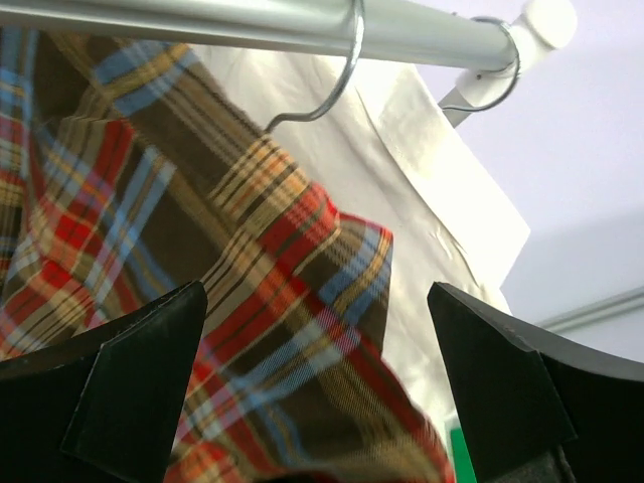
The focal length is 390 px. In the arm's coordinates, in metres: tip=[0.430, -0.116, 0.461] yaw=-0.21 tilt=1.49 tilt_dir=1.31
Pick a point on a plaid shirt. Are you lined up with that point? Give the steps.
Plaid shirt: pixel (142, 186)
Where the gripper would land if lowered vertically: (285, 320)
Gap right in the picture ~ -0.070 m
Gap up in the picture ~ 0.065 m
Picture right, in the arm's axes = (cos(yaw), sin(yaw)) = (cos(-0.21), sin(-0.21)) = (0.978, -0.208)
Picture up, in the arm's axes = (-sin(yaw), cos(yaw)) = (0.208, 0.978)
Move = gap right * picture right + gap up * picture up = -0.070 * (0.978, -0.208) + 0.065 * (0.208, 0.978) = (-0.055, 0.078) m
Goal = tip + move = (0.430, -0.116) + (-0.055, 0.078) = (0.375, -0.038) m
Distance to move = sqrt((-0.055)**2 + 0.078**2) = 0.095 m
Lined up (within 0.02 m)? 0.095 >= 0.02, so no
